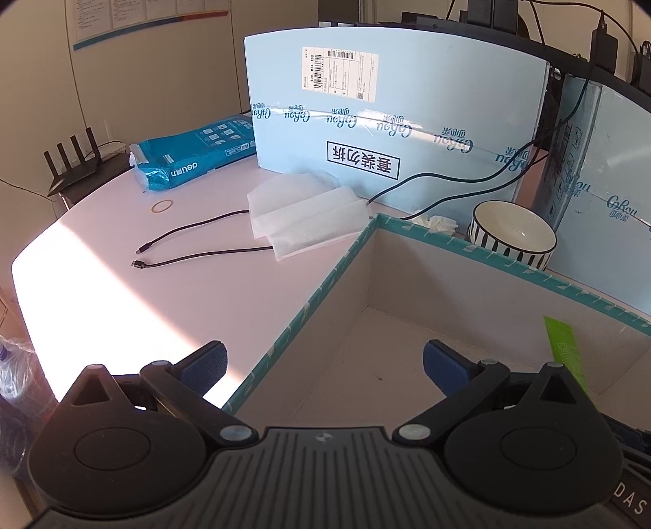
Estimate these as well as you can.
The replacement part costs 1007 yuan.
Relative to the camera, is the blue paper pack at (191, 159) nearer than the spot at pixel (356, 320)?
no

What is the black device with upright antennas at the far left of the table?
A Wi-Fi router

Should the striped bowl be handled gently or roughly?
Gently

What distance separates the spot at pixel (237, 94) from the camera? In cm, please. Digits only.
193.6

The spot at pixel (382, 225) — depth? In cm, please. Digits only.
24.9

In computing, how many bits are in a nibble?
Four bits

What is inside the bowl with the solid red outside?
The bowl's outside is black-and-white striped, not red.

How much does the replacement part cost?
1007 yuan

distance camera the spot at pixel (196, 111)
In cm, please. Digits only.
170.9

